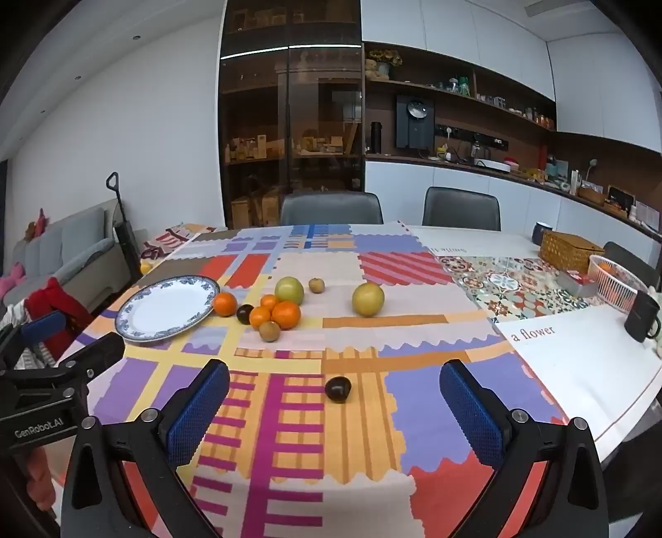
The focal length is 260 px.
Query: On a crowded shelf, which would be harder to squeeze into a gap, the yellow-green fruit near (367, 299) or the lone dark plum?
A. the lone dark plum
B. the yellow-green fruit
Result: B. the yellow-green fruit
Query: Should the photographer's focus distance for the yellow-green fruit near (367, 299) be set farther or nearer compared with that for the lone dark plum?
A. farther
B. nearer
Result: A. farther
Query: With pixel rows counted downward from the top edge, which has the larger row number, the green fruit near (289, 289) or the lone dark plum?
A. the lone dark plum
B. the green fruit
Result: A. the lone dark plum
